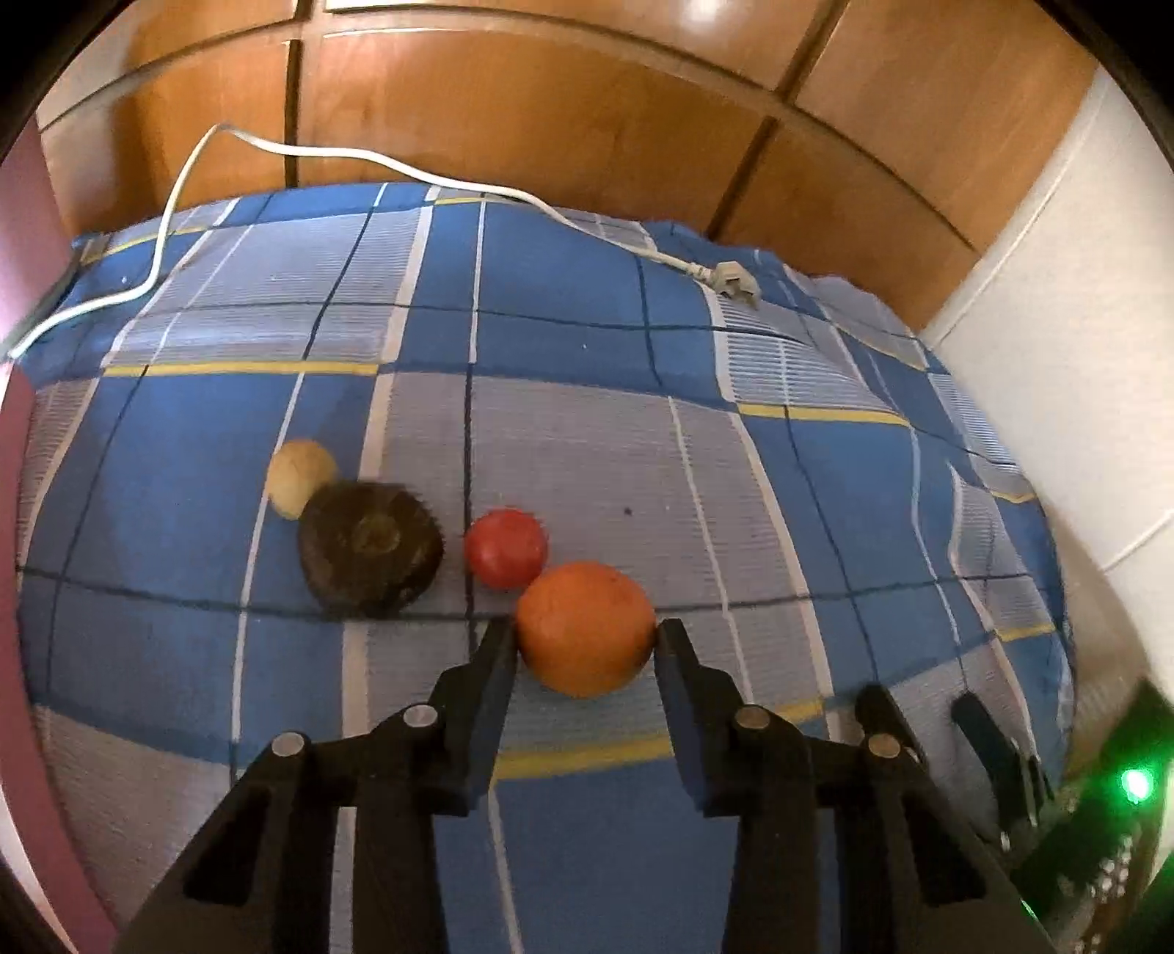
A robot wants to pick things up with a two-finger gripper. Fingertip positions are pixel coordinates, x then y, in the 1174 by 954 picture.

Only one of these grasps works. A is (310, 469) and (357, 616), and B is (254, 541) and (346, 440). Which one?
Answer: B

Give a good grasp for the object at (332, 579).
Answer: [[260, 471], [467, 593]]

